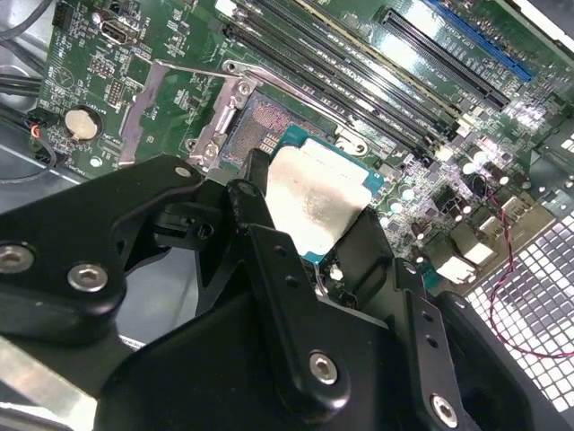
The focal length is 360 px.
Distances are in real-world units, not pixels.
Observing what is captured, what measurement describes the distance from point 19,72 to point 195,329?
253 mm

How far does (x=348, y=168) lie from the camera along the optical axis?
5.44 inches

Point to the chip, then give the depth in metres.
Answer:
[314, 202], 0.144 metres

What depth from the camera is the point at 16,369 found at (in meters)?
0.055

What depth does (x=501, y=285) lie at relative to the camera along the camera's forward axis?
227 mm

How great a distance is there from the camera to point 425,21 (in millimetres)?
192

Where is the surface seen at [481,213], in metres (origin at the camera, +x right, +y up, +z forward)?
(0.137, 0.000, 0.247)

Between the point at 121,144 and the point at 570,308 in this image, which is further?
the point at 121,144

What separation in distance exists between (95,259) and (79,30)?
0.642 feet

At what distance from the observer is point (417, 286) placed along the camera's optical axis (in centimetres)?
11.1

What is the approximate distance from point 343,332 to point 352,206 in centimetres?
7.0

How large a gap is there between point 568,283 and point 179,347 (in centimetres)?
22.3

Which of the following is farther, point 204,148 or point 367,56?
point 204,148

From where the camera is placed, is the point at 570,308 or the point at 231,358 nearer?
the point at 231,358

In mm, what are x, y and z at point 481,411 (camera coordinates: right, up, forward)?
(50, -50, 89)

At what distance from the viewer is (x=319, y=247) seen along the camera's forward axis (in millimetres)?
157

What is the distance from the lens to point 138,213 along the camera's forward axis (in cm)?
8.3

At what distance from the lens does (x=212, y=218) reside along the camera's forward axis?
10.5 cm
